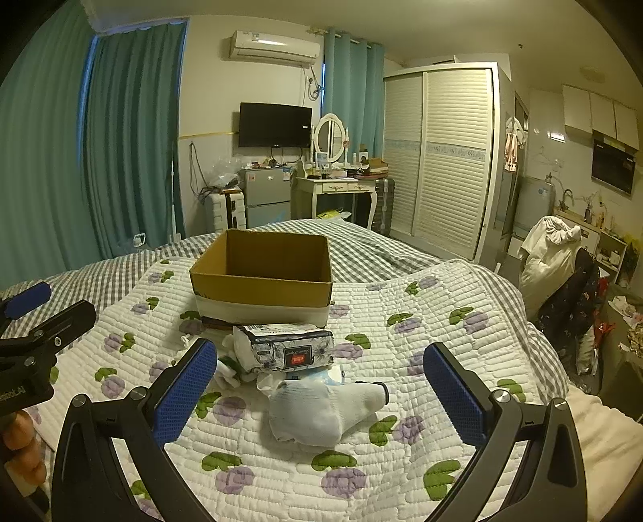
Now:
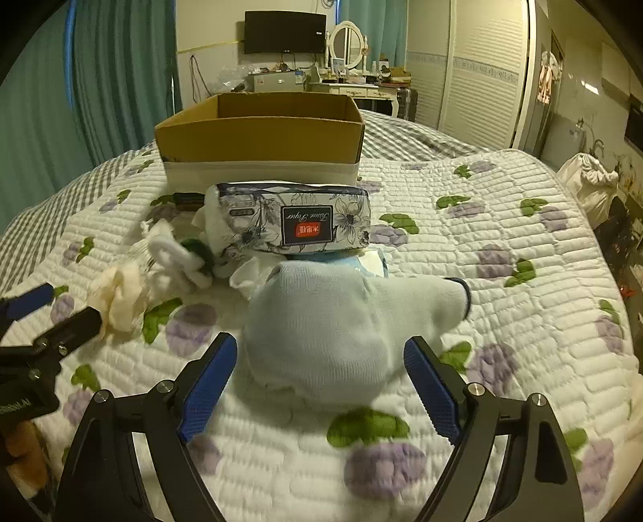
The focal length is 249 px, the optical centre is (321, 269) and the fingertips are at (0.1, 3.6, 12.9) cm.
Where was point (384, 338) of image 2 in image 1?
[337, 415]
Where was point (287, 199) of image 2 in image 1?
[286, 344]
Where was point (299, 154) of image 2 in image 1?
[291, 303]
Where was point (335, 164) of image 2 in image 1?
[314, 308]
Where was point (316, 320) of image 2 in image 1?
[304, 408]
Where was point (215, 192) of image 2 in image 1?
[247, 339]
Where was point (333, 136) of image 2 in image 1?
[312, 292]
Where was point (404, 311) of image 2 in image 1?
[348, 402]
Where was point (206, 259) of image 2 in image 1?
[237, 371]
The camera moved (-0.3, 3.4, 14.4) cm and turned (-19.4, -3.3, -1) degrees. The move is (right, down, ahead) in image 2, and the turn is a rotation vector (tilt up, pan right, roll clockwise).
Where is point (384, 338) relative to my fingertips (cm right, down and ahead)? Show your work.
In image 1: (337, 415)
Lens distortion: large, but it mostly cancels out here
Without the rotation = (337, 415) rotated by (19.4, 3.3, 1) degrees = (347, 318)
Parallax in x = 347 − 384 = -37 px
Pixels from centre = 347 − 321 = 26 px
Depth = (focal length × move right − pixels from centre × move ahead) ÷ parallax = (249 × (-0.3) − 26 × 14.4) ÷ (-37) = (-74.7 − 374.4) ÷ (-37) = -449.1 ÷ (-37) = 12.1 cm
Right of the camera ≈ 3.2 cm
Down from the camera ≈ 3.5 cm
Offset = (right, down, depth) − fingertips = (3.2, 3.5, 12.1) − (0.1, 3.6, 12.9) = (3.1, -0.1, -0.8) cm
Would the fingertips close on that exact spot? maybe
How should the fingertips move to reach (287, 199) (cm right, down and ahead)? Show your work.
In image 1: (286, 344)
Lens distortion: too large to triangulate
Depth by eye ≈ 15.0 cm
Right of the camera ≈ -2.1 cm
Down from the camera ≈ -4.4 cm
Offset = (right, down, depth) − fingertips = (-2.1, -4.4, 15.0) − (0.1, 3.6, 12.9) = (-2.2, -8.0, 2.1) cm
Would the fingertips close on that exact spot? no
